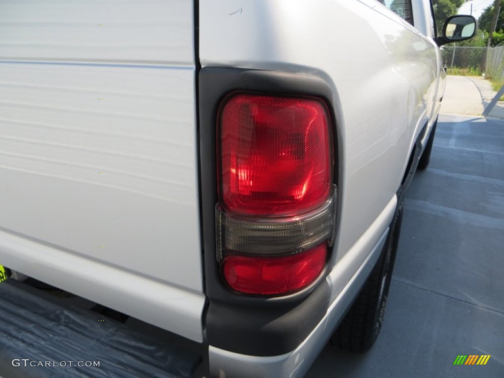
[request] Camera-to-rear tire at (370, 298) range? Measure in meters.
[reply] about 2.04 meters
[request] Camera-to-tail light red lens at (274, 192) range? Measure in meters.
[reply] about 1.37 meters
[request] Camera-to-mirror housing range? Measure in meters.
[reply] about 3.40 meters
[request] Camera-to-black plastic trim range? Measure in meters.
[reply] about 1.44 meters
[request] Camera-to-point at (180, 252) range? Measure in meters.
[reply] about 1.45 meters
[request] Camera-to-point at (239, 277) range? Measure in meters.
[reply] about 1.41 meters
[request] Of the two, the point at (204, 275) and the point at (23, 309), which one is farther back?
[reply] the point at (23, 309)
